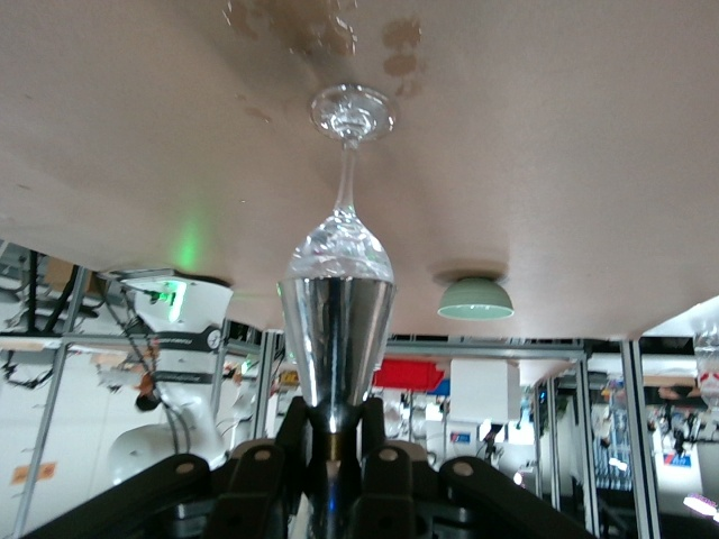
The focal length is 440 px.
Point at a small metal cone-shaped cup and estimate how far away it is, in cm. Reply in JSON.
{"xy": [335, 314], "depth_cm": 13.8}
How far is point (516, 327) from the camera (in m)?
1.212
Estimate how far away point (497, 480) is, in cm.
10.6
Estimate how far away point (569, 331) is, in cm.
124.2
